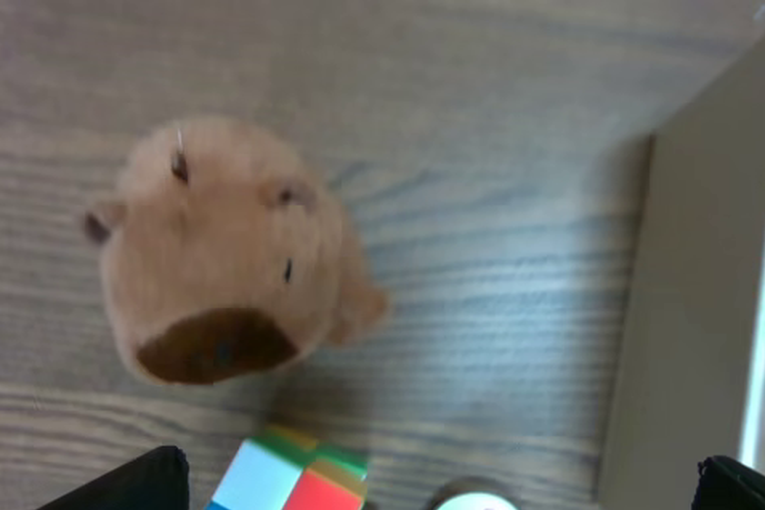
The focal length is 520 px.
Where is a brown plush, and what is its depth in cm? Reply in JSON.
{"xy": [239, 286], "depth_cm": 14.1}
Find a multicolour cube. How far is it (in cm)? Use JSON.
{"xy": [289, 497], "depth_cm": 18.6}
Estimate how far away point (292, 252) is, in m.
0.15
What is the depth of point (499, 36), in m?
0.26
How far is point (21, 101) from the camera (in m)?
0.25
